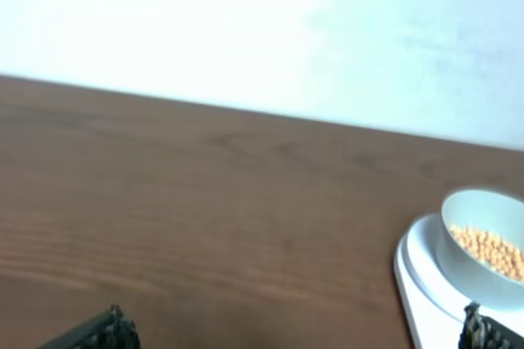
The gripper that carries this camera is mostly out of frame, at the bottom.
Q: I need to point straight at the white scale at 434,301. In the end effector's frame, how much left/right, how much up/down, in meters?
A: Right: 0.111 m and down: 0.148 m.
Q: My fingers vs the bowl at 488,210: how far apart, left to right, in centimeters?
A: Right: 18.2 cm.
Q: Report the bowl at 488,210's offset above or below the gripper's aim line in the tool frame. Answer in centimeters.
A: Down: 10.7 cm.
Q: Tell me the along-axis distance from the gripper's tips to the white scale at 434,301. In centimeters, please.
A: Around 18.4 cm.
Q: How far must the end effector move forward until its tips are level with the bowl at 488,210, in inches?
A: Around 10.5 in.
